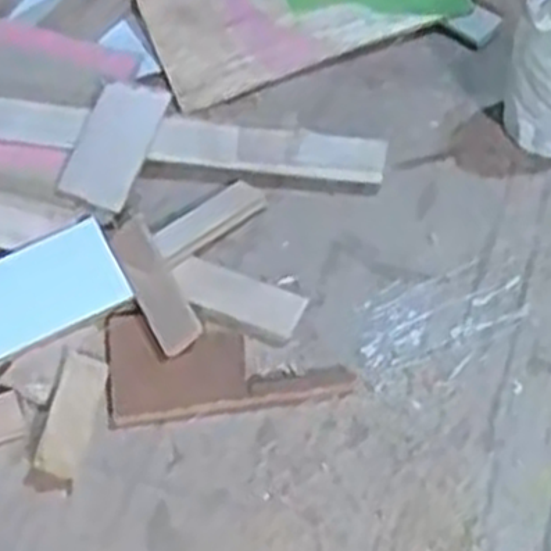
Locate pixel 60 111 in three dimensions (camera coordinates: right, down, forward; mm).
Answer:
(-134, -102, 666)

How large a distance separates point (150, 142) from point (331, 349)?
17.7cm

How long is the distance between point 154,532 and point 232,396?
3.28 inches

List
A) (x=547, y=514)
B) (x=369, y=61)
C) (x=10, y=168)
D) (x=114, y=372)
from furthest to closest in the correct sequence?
(x=369, y=61) → (x=10, y=168) → (x=114, y=372) → (x=547, y=514)

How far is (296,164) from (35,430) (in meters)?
0.23

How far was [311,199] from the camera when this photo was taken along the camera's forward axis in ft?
2.15

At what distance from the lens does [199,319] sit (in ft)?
1.97

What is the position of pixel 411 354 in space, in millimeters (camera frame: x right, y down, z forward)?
(75, 44, 586)

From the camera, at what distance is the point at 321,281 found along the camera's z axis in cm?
61.8

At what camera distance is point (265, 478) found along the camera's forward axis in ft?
1.81

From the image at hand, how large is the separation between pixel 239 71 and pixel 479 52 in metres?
0.17

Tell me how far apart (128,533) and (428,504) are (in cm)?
15.2

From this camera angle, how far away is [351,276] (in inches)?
24.40

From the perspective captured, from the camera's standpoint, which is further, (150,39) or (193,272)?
(150,39)

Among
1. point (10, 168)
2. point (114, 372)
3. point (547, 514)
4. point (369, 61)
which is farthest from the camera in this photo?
point (369, 61)

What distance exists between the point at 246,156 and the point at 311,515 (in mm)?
234

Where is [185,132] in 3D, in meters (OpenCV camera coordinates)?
(-0.056, -0.089, 0.662)

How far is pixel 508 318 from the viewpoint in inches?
23.46

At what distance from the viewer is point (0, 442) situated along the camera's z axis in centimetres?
56.9

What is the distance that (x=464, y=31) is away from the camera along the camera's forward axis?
727mm

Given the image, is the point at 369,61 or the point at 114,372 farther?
the point at 369,61

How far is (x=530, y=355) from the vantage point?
0.58 meters

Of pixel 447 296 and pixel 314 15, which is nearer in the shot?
pixel 447 296
